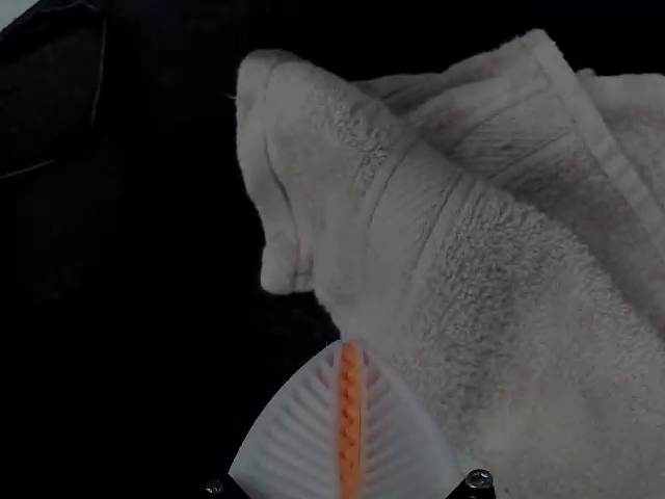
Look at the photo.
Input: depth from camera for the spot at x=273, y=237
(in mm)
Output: It's roughly 215 mm from the lens.
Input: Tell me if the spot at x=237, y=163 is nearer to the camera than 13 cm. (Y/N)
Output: N
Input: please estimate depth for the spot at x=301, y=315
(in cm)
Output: About 22.8 cm.
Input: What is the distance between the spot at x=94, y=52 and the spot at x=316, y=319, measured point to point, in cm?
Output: Best guess: 22.3 cm.
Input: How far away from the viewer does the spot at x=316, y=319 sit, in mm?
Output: 226 mm.
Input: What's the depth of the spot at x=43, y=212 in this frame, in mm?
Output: 283 mm.
